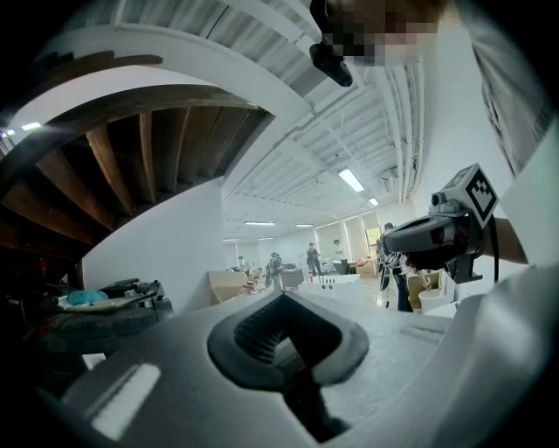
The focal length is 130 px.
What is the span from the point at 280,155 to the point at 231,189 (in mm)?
953

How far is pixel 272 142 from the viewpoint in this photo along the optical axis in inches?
48.82

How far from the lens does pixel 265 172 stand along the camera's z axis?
2.123 m

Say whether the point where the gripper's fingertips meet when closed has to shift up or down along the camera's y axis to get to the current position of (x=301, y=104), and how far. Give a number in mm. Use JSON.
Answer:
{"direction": "up", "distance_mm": 1041}

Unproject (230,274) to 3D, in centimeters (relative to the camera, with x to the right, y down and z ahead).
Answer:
(-66.7, 63.0, 161.7)

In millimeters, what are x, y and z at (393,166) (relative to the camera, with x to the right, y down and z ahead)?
(2426, -1290, 2194)

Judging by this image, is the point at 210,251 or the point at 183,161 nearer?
the point at 183,161

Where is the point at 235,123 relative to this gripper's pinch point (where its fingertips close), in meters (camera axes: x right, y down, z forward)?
(-0.410, -0.958, 0.849)

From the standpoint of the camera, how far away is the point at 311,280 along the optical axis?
341.1 cm

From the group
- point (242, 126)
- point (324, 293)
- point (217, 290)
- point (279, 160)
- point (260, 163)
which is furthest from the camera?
point (324, 293)

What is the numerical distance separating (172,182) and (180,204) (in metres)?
0.345

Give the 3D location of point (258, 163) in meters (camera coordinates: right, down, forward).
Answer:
(-0.273, -0.786, 1.535)

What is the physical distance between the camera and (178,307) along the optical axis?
1.130 meters

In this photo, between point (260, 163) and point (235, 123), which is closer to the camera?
point (235, 123)

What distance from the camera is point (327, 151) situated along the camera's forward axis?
70.91 inches

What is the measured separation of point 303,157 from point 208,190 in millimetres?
1368

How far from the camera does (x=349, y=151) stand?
1503mm

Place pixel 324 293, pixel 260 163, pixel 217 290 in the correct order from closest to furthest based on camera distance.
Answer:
pixel 217 290 < pixel 260 163 < pixel 324 293

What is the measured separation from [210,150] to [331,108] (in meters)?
1.224

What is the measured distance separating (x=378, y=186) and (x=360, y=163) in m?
1.638

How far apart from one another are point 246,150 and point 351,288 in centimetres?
324.0

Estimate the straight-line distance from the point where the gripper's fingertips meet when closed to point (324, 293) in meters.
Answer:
3.521

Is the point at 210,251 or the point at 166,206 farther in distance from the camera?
the point at 210,251

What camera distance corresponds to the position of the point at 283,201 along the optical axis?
3416mm

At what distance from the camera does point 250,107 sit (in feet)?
2.571

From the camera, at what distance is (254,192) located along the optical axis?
2.714m

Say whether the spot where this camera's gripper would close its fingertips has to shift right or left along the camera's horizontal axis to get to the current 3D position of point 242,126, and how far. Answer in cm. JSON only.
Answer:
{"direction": "left", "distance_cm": 40.0}
